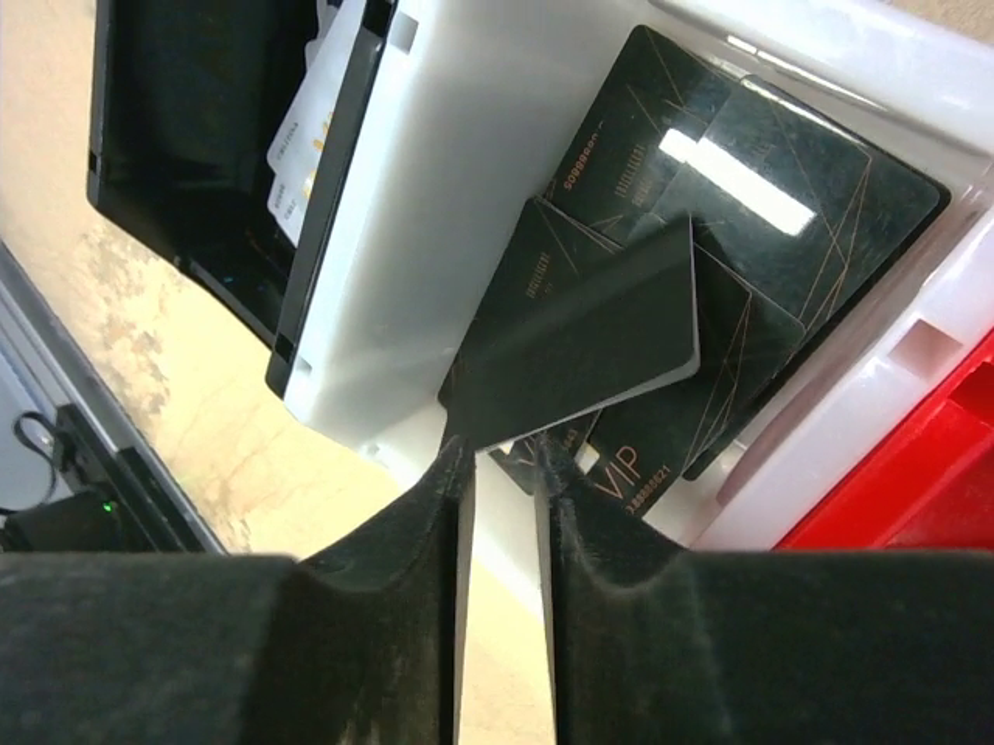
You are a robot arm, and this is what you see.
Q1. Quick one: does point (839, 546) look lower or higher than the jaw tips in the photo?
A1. lower

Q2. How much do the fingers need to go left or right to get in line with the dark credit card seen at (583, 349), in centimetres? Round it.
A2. right by 2 cm

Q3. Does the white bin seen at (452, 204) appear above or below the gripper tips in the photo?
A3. above

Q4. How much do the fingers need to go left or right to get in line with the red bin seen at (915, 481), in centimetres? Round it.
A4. right by 6 cm

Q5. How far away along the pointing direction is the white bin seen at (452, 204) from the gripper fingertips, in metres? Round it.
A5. around 0.06 m

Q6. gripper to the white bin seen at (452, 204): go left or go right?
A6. left

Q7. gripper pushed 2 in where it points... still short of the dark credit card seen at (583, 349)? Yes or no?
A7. no

